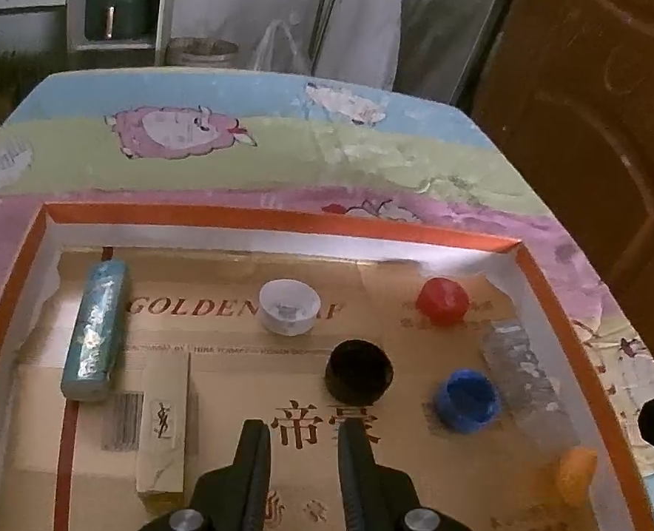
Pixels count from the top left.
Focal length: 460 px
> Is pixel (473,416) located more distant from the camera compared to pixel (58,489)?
yes
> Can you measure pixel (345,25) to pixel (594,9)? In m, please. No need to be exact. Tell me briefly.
Just about 0.80 m.
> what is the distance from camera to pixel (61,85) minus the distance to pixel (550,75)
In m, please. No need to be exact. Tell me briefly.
Approximately -0.37 m.
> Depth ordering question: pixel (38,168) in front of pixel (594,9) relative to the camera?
yes
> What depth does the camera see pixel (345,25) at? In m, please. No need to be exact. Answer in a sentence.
The camera is 1.27 m from pixel (345,25).
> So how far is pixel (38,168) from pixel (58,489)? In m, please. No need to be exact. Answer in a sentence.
The distance is about 0.25 m.
